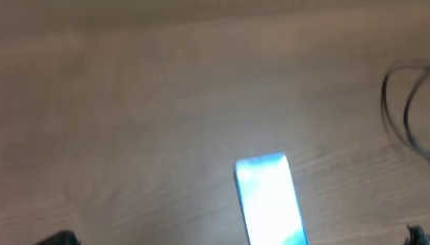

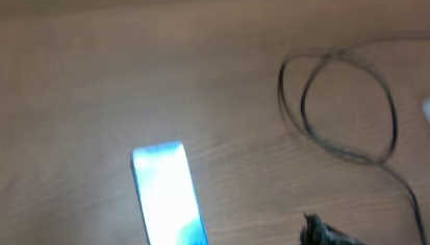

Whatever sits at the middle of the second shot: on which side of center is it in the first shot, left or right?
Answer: Right
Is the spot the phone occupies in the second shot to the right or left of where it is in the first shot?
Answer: Left
